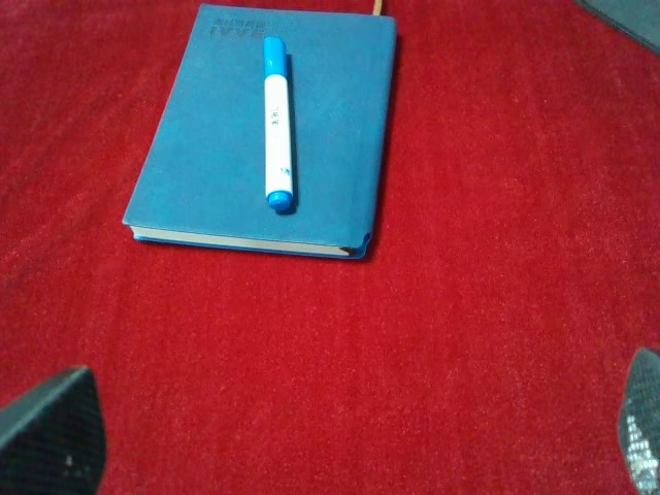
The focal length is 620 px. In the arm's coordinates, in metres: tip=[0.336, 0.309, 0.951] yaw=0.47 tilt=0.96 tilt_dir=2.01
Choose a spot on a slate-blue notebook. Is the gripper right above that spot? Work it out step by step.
Slate-blue notebook: pixel (198, 195)
Where the gripper would land: below the picture
Gap right in the picture ≈ -0.079 m
Gap up in the picture ≈ 0.198 m
Picture right, in the arm's axes = (cos(yaw), sin(yaw)) = (cos(0.47), sin(0.47)) = (0.892, 0.453)
Picture up, in the arm's axes = (-sin(yaw), cos(yaw)) = (-0.453, 0.892)
Move = gap right × picture right + gap up × picture up = -0.079 × (0.892, 0.453) + 0.198 × (-0.453, 0.892) = (-0.160, 0.141) m
New position = tip + move = (0.336, 0.309) + (-0.160, 0.141) = (0.176, 0.450) m
Length of the move = √((-0.160)² + 0.141²) = 0.213 m
Lined up (within 0.02 m)? 0.213 ≥ 0.02, so no
